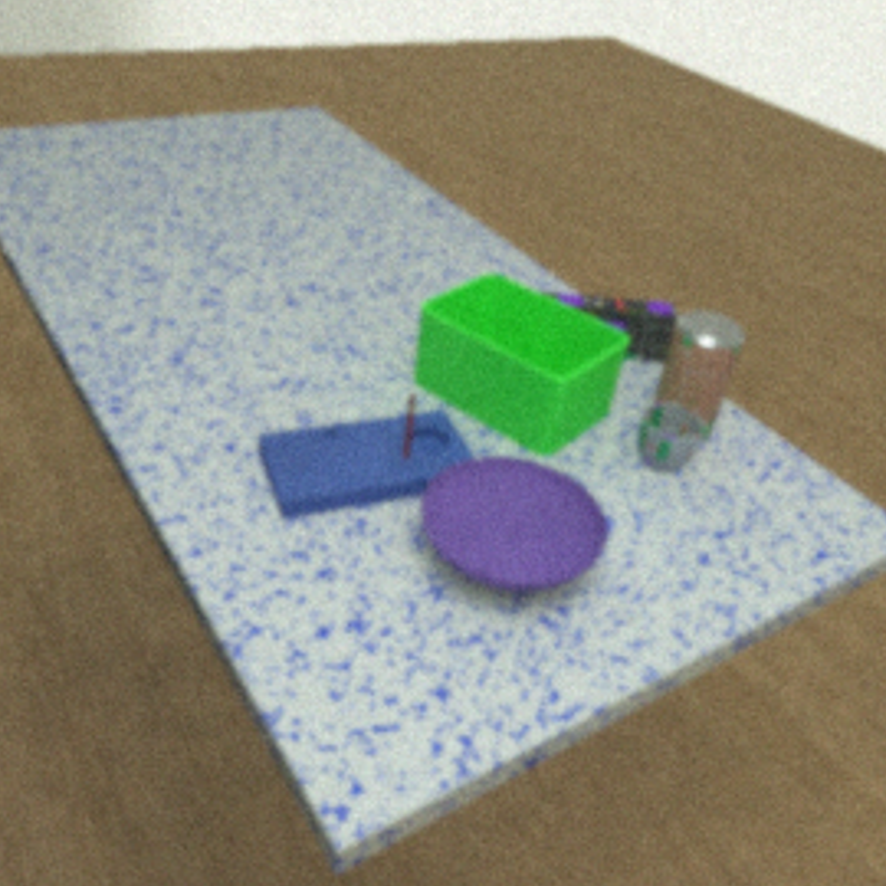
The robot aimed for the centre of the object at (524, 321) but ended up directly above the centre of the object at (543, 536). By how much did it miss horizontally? 23.6 centimeters
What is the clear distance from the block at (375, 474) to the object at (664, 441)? 16.2 centimeters
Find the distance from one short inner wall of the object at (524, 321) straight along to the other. 17.1 centimeters
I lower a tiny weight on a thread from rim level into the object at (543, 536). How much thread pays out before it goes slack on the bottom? 3.7 centimeters
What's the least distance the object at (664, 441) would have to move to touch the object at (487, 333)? 4.7 centimeters
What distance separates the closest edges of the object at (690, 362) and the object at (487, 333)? 4.0 centimeters
